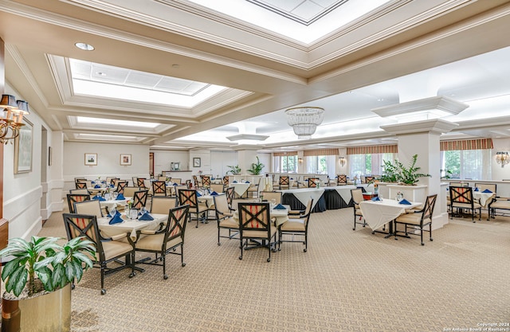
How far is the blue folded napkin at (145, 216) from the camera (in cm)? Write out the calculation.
Edges: (138, 218), (153, 218)
Real span ≈ 22.4 cm
Span in the image = 153 - 138 = 15 px
Focal length ≈ 270 px
Depth = focal length · real span / span in the image = 270 · 22.4 / 15 = 403.2 cm
